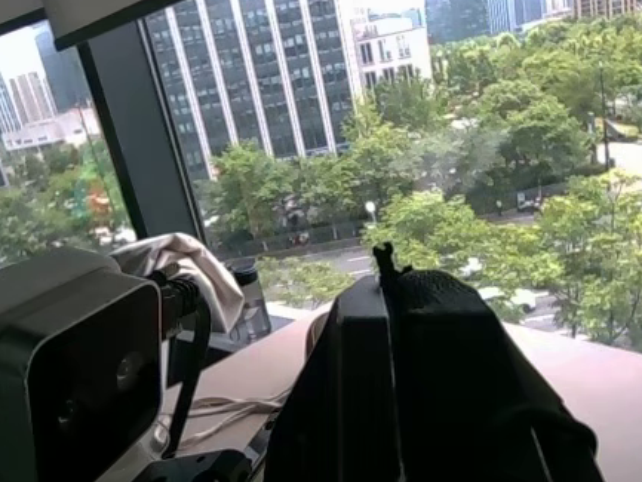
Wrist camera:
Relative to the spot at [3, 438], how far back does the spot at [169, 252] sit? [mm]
880 millimeters
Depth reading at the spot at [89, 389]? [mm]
117 millimeters
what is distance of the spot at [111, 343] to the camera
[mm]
124 millimeters
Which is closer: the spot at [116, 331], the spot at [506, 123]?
The spot at [116, 331]
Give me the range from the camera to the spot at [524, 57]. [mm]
872 millimeters
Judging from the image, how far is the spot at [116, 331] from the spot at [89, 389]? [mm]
14 millimeters
